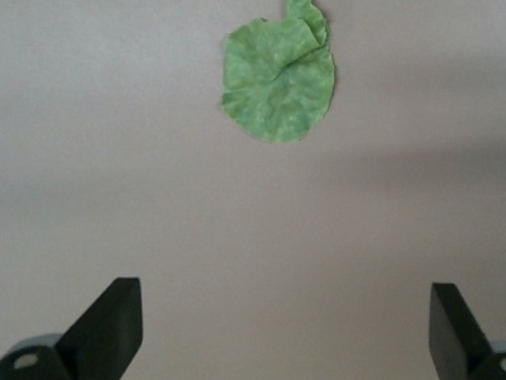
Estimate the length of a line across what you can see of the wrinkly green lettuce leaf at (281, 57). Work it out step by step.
Physical size: about 9.7 cm
Edge pixels: (226, 54), (333, 61)
Size in the image = sqrt((333 - 226)^2 + (61 - 54)^2) = 107 px
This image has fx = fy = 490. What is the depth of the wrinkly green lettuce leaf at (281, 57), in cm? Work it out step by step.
Distance from the camera = focal length * physical size / size in the image = 490 * 9.7 / 107 = 44.4 cm
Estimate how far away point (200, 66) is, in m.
0.45
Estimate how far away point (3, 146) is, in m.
0.47
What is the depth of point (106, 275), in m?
0.48
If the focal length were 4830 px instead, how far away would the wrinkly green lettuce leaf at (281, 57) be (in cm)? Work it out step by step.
Distance from the camera = focal length * physical size / size in the image = 4830 * 9.7 / 107 = 437.9 cm
